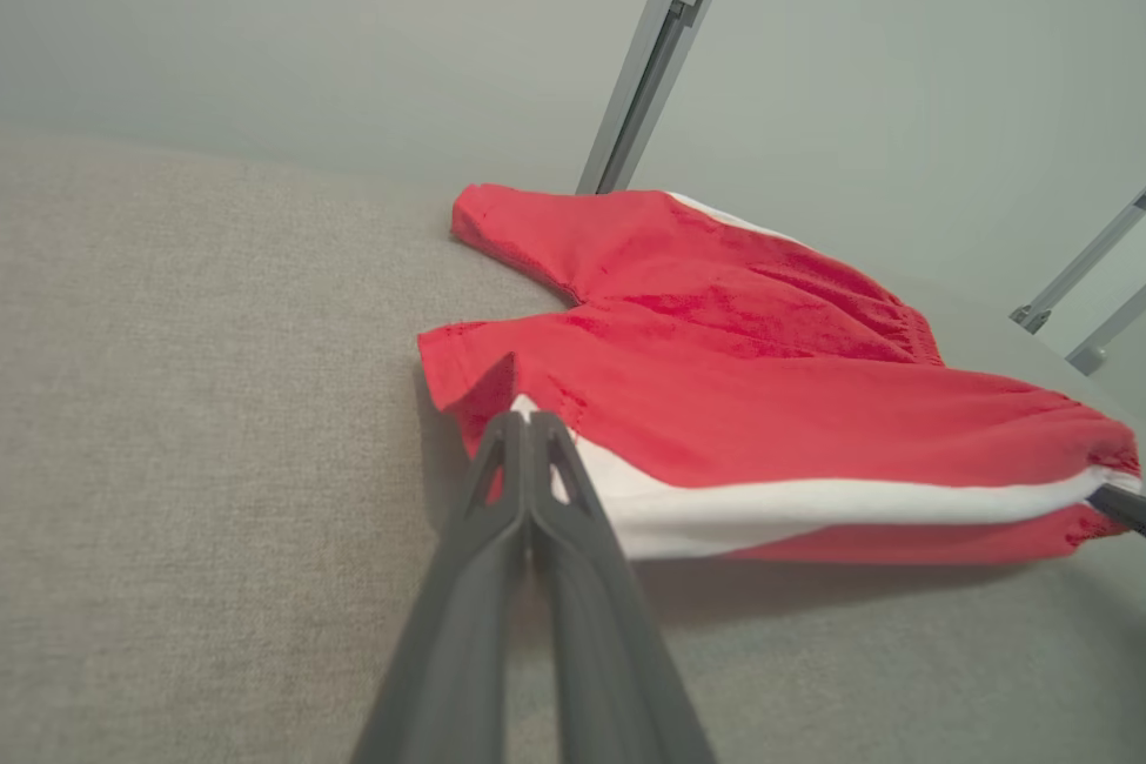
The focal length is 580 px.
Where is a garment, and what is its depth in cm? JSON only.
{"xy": [749, 396], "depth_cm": 24.7}
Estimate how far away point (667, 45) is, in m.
0.637
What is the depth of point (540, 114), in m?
0.646
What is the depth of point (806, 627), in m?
0.203
